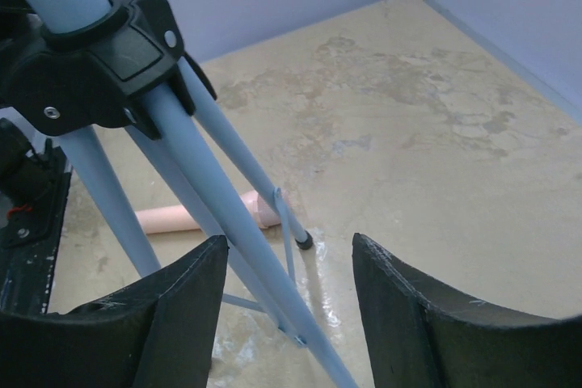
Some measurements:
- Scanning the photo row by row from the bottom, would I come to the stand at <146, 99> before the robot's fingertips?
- no
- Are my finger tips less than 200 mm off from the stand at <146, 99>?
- yes
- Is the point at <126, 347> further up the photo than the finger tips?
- no
